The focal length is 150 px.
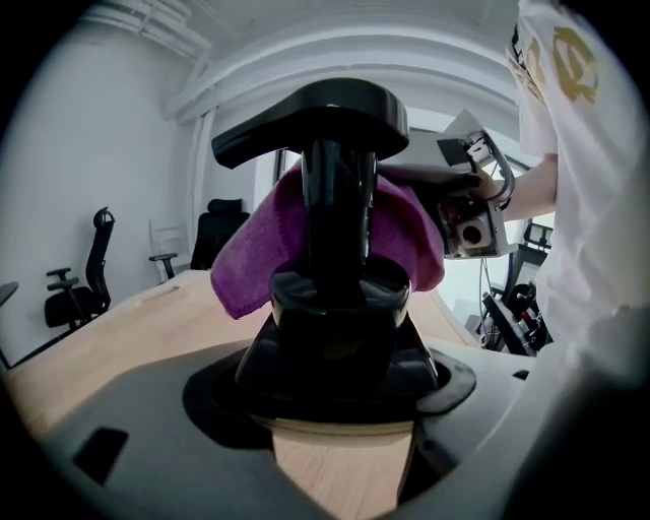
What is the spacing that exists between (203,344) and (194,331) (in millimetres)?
40

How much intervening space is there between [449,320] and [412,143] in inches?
15.29

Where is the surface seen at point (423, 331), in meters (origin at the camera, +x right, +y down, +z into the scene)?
(0.189, 0.145, 0.270)

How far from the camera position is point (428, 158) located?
0.071m

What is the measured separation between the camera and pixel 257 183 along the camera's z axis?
1.185 meters

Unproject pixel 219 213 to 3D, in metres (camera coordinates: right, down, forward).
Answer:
(-0.981, -0.417, 1.162)

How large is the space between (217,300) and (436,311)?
0.525 meters

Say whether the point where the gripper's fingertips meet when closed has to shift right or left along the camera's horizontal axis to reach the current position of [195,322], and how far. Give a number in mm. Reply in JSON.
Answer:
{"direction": "left", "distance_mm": 251}

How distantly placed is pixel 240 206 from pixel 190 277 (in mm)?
1086

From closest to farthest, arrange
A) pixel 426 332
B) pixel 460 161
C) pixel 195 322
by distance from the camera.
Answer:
1. pixel 460 161
2. pixel 195 322
3. pixel 426 332

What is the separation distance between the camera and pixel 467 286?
1128 mm

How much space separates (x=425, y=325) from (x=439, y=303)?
138 millimetres

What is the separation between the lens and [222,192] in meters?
1.284

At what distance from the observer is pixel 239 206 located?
1.214 metres

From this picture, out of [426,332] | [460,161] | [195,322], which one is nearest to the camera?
[460,161]

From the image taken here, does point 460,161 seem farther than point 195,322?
No

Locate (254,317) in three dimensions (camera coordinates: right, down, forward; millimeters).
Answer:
(-143, 107, 262)

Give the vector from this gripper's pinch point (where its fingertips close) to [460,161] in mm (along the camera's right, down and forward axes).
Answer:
(75, -116, -40)

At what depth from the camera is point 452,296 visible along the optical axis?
118.9cm

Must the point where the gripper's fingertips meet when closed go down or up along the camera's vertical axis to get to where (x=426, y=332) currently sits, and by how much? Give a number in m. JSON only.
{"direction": "down", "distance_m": 0.093}

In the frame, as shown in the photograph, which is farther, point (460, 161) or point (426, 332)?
point (426, 332)

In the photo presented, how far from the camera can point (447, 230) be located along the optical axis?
0.418ft

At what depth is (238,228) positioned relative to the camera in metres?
1.171

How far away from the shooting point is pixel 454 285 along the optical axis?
1169 millimetres

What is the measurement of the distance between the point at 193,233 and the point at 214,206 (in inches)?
17.89
